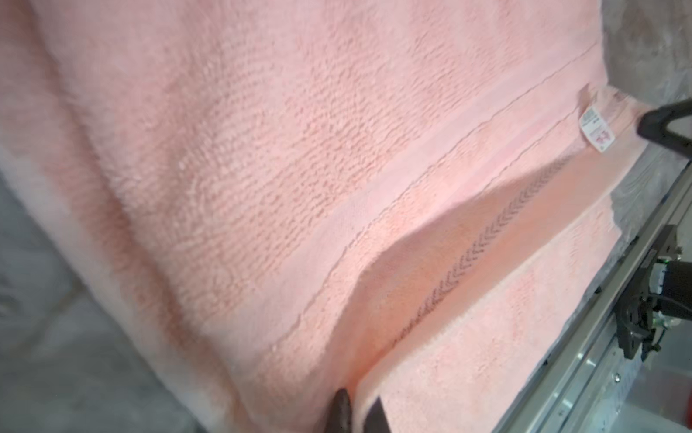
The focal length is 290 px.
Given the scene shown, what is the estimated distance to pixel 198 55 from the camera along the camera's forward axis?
0.255 ft

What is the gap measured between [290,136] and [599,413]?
0.392 meters

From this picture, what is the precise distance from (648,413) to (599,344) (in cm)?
22.5

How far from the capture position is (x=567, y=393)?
0.243 meters

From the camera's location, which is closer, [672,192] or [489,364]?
[489,364]

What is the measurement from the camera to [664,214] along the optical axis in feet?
1.241

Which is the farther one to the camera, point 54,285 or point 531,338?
point 531,338

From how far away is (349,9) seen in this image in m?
0.098

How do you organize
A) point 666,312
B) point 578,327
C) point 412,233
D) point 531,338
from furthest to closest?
point 666,312
point 578,327
point 531,338
point 412,233

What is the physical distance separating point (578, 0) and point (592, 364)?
11.43 inches

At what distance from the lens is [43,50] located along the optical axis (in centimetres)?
6.9

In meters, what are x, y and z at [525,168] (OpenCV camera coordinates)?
(0.102, -0.025, 0.164)

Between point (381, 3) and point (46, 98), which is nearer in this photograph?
point (46, 98)

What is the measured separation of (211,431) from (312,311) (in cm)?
4.9

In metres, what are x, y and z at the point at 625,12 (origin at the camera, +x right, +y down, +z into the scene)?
(0.261, -0.176, 0.275)

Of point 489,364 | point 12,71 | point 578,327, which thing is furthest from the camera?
point 578,327

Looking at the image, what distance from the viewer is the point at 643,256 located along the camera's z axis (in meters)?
0.335

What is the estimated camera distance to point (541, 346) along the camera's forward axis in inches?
8.05

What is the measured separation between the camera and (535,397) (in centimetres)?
22.4

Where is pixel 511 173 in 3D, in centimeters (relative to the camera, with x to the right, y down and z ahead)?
(8.9, -2.1, 15.5)

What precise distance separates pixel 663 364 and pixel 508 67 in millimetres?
531

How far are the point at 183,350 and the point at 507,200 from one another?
15.6 cm

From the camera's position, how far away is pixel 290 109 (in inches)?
3.49
